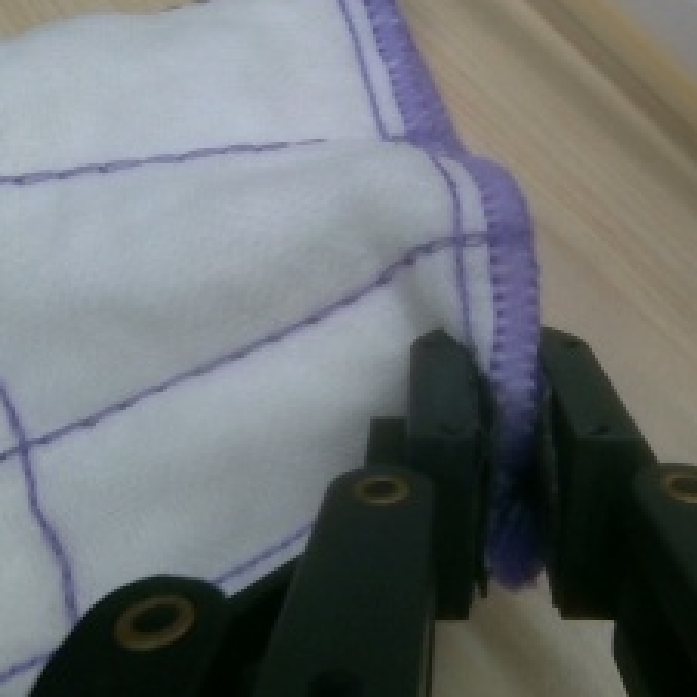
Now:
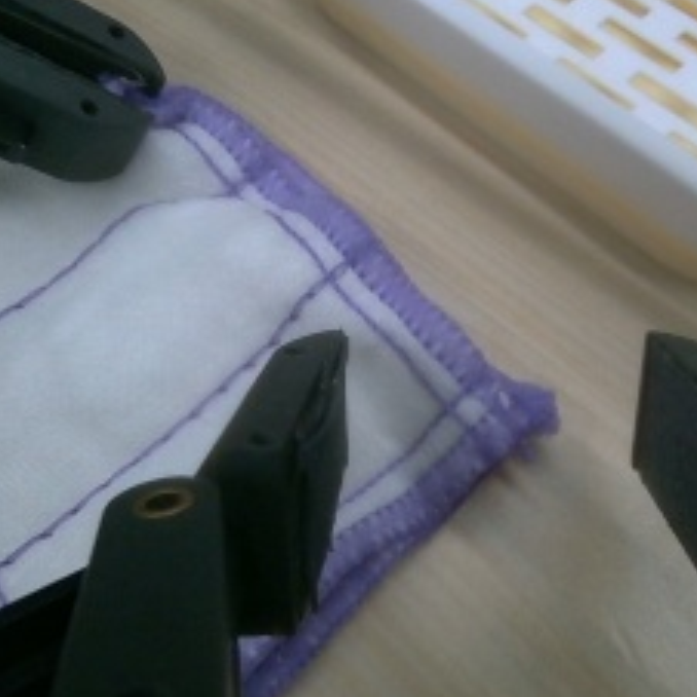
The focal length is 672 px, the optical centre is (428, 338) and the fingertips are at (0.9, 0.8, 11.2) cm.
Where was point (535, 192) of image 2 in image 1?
[650, 113]
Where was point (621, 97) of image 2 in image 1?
out of view
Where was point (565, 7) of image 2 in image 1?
out of view
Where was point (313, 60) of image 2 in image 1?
out of view
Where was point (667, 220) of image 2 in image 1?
out of view
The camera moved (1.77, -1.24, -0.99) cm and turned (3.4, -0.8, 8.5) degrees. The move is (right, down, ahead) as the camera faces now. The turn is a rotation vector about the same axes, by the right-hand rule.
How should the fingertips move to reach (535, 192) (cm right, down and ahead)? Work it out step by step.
Same point in image 1: (650, 113)
Lens distortion: small
With the camera's turn undone = (650, 113) rotated by (-3.4, 0.8, -8.5) degrees = (624, 125)
Shift in x = 624 - 535 = 89 px
Pixels from centre = 624 - 428 = 196 px
Depth = (focal length * move right - pixels from centre * move ahead) / shift = (672 * 1.77 - 196 * (-0.99)) / 89 = (1189.44 - (-194.04)) / 89 = 1383.48 / 89 = 15.5 cm
Right of the camera = (x - centre x) * depth / focal length = (535 - 428) * 15.5 / 672 = 2.5 cm
Down from the camera = (y - centre y) * depth / focal length = (192 - 338) * 15.5 / 672 = -3.4 cm
Offset = (right, down, depth) - fingertips = (2.5, -3.4, 15.5) - (0.9, 0.8, 11.2) = (1.6, -4.2, 4.3) cm
If I closed now, would that point be between the fingertips? no
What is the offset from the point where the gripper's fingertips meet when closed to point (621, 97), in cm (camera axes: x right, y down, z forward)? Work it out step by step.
Same point in image 1: out of view, so can't triangulate
Estimated depth: about 15.0 cm
Right of the camera = (x - centre x) * depth / focal length = (621 - 428) * 15.0 / 672 = 4.3 cm
Down from the camera = (y - centre y) * depth / focal length = (97 - 338) * 15.0 / 672 = -5.4 cm
Offset = (right, down, depth) - fingertips = (4.3, -5.4, 15.0) - (0.9, 0.8, 11.2) = (3.4, -6.2, 3.8) cm
If I closed now, would that point be between the fingertips? no
